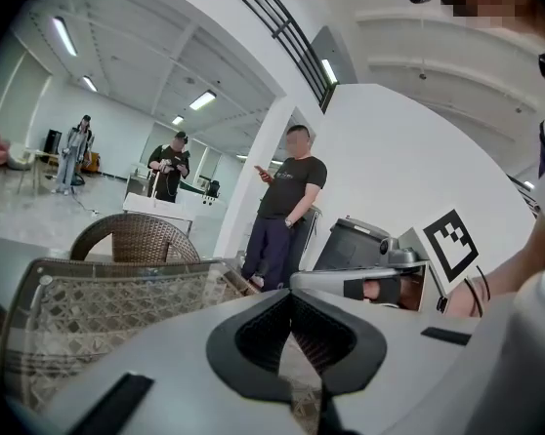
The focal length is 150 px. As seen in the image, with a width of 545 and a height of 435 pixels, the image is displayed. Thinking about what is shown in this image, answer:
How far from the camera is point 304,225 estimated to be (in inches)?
59.69

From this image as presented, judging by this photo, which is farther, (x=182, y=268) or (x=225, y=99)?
(x=225, y=99)

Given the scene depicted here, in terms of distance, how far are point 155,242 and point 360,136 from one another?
261.8 cm

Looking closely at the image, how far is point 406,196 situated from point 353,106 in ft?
5.755

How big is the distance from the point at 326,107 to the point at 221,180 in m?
5.076

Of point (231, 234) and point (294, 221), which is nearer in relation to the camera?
point (294, 221)

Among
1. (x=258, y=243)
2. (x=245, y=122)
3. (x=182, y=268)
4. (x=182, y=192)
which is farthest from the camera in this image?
(x=182, y=192)

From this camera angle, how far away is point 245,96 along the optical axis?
2.208 metres

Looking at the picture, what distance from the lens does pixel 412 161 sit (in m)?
1.372

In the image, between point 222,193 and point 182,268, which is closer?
point 182,268

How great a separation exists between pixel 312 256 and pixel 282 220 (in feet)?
4.026

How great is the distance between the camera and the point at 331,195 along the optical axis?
2.012m

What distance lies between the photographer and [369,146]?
1.741 m

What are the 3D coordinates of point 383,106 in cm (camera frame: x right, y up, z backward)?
(170.8, 178.7, -162.2)

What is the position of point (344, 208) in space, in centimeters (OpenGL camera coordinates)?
(98.6, 13.0, -188.3)

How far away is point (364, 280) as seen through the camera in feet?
0.348

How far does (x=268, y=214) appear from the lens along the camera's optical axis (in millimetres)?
1095

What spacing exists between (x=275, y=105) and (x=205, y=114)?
2692 millimetres

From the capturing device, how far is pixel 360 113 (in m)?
1.846

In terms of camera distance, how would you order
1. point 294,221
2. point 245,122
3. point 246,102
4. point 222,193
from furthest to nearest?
point 222,193 > point 245,122 > point 246,102 > point 294,221

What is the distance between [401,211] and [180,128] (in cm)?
675.5

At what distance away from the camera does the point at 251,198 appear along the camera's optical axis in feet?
5.927

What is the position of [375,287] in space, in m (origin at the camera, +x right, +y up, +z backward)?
(0.087, -0.061, -0.101)
